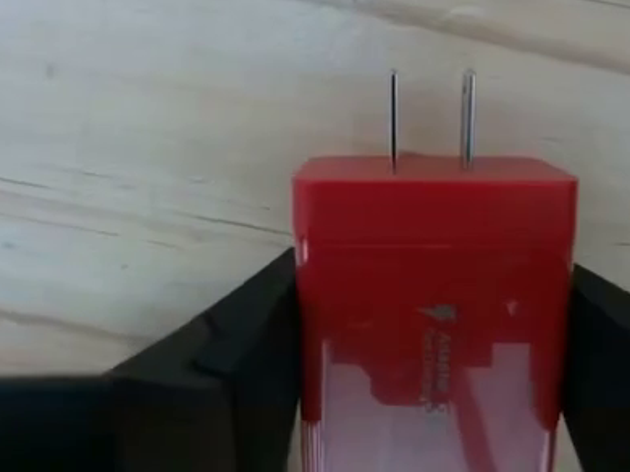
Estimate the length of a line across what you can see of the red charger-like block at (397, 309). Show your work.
Actual size ≈ 4.3 cm
Edges: (301, 309), (567, 309)
Apparent size = 567 − 301 = 266 px
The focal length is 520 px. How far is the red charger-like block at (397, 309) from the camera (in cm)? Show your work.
Depth = focal length × actual size ÷ apparent size = 520 × 4.3 ÷ 266 = 8.4 cm
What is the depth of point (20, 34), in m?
0.10
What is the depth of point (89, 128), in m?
0.11
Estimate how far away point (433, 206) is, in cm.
8.1
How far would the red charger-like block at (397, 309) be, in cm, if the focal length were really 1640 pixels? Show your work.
Depth = focal length × actual size ÷ apparent size = 1640 × 4.3 ÷ 266 = 26.5 cm
